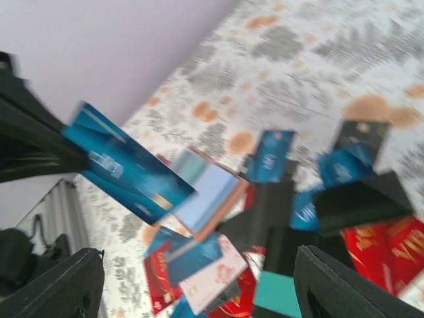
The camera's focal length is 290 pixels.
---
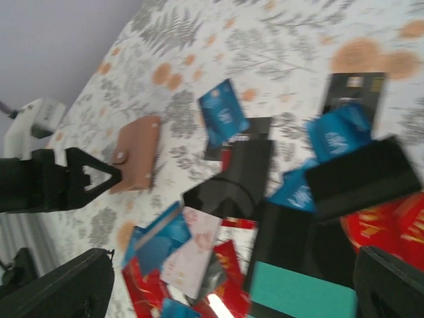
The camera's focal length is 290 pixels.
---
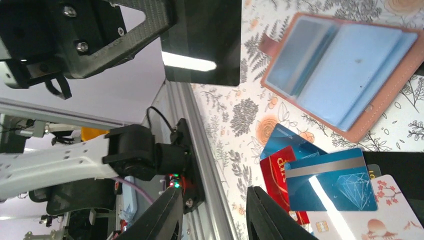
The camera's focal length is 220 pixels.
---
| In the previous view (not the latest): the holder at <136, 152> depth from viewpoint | 407 millimetres |
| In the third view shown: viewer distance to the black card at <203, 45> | 132 millimetres |
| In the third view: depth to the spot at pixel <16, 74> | 129 millimetres |
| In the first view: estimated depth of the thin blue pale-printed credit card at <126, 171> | 174 millimetres |
